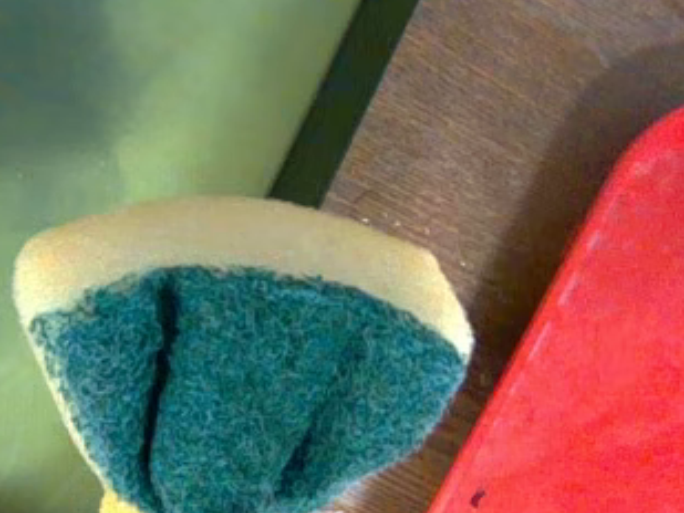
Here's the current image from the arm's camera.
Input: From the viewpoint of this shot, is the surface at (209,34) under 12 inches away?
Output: Yes.
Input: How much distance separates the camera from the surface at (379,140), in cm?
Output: 24 centimetres.
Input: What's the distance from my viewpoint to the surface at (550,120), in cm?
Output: 26 centimetres.
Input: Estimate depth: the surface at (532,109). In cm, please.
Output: 25 centimetres.
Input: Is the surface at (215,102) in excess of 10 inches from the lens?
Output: No.
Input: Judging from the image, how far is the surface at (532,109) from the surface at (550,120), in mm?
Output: 7 millimetres.
